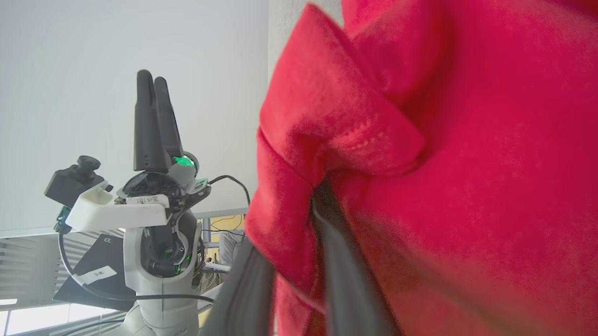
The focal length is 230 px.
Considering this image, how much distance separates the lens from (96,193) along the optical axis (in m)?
0.19

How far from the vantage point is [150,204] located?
0.19m

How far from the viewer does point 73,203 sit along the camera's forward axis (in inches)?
7.32

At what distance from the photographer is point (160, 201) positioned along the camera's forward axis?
0.19m

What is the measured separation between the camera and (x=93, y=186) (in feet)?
0.65
